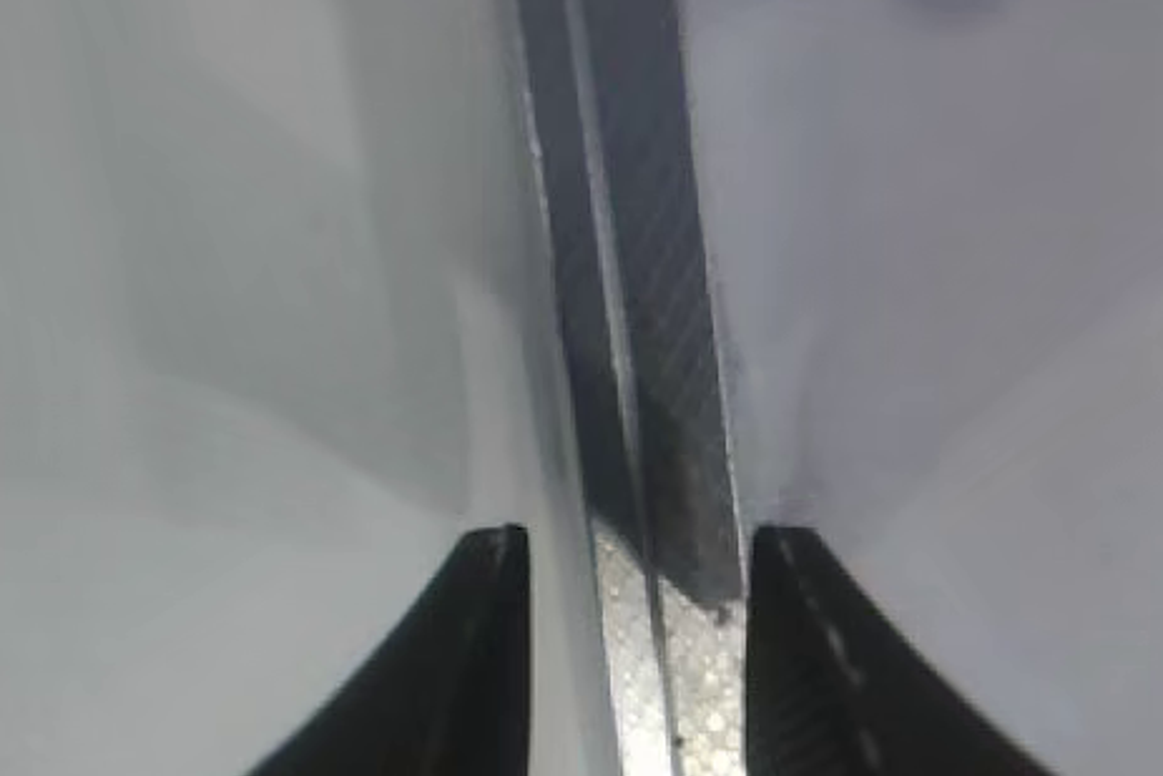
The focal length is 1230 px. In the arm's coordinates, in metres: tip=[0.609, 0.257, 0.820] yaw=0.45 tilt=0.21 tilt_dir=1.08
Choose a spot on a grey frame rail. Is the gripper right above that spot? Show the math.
Grey frame rail: pixel (619, 234)
Going straight down, the gripper lands at: (620, 559)
Error right in the picture ≈ 0.000 m
Error up in the picture ≈ 0.035 m
Picture right, in the arm's axes = (cos(yaw), sin(yaw)) = (cos(0.45), sin(0.45)) = (0.900, 0.435)
Picture up, in the arm's axes = (-sin(yaw), cos(yaw)) = (-0.435, 0.900)
Move = error right · picture right + error up · picture up = 0.000 · (0.900, 0.435) + 0.035 · (-0.435, 0.900) = (-0.015, 0.032) m
Target = tip + move = (0.609, 0.257) + (-0.015, 0.032) = (0.594, 0.289) m
Length of the move = √((-0.015)² + 0.032²) = 0.035 m
Lined up (within 0.02 m)? 0.035 ≥ 0.02, so no
